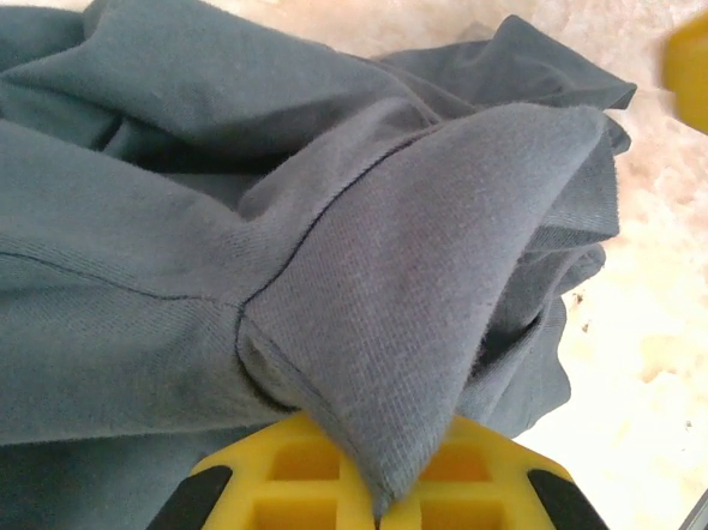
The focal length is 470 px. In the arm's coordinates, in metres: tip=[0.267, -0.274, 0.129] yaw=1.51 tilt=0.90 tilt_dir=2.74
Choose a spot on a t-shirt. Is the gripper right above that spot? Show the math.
T-shirt: pixel (396, 267)
Spot straight below the gripper: (269, 424)
Offset right in the picture ≈ -0.012 m, after correcting for the viewing angle (in raw pixels, the point is right of the landing spot)
Offset up in the picture ≈ 0.019 m
Picture right, in the arm's axes = (cos(yaw), sin(yaw)) = (cos(1.51), sin(1.51)) = (0.061, 0.998)
Picture up, in the arm's axes = (-sin(yaw), cos(yaw)) = (-0.998, 0.061)
Move = offset right × picture right + offset up × picture up = -0.012 × (0.061, 0.998) + 0.019 × (-0.998, 0.061) = (-0.020, -0.011) m
New position = tip + move = (0.267, -0.274) + (-0.020, -0.011) = (0.247, -0.285) m
Distance to move = √((-0.020)² + (-0.011)²) = 0.023 m
Lined up (within 0.02 m)? 0.023 ≥ 0.02, so no
